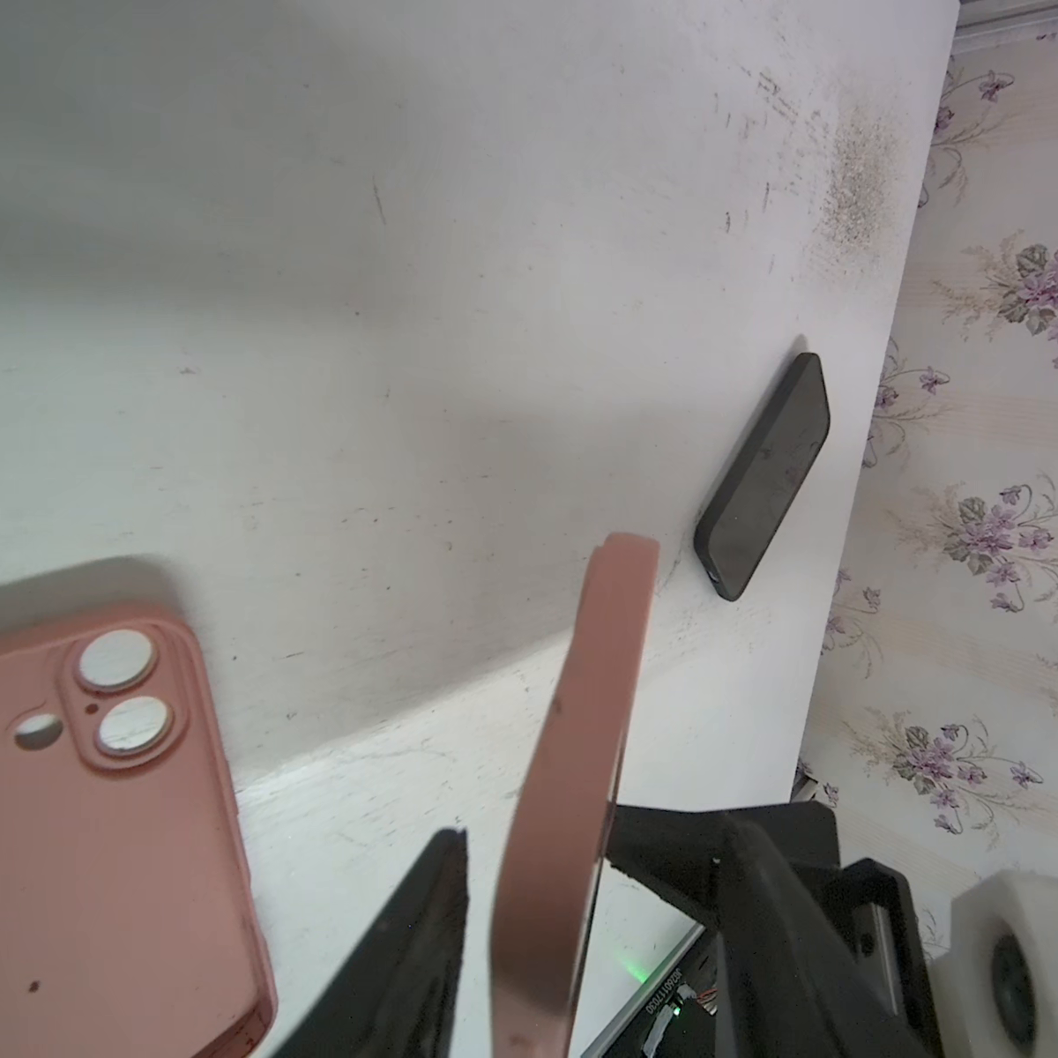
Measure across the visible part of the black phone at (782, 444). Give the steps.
Real size ≈ 15.5 cm
Opposite edges: (709, 578), (822, 371)
Size in the image = √((822 − 709)² + (578 − 371)²) = 236 px
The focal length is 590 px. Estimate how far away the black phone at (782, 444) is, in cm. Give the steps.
Depth = focal length × real size ÷ size in the image = 590 × 15.5 ÷ 236 = 38.8 cm
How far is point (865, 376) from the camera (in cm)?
50.1
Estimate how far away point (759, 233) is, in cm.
32.0
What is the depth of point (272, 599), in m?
0.169
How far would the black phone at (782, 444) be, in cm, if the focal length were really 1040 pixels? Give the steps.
Depth = focal length × real size ÷ size in the image = 1040 × 15.5 ÷ 236 = 68.3 cm
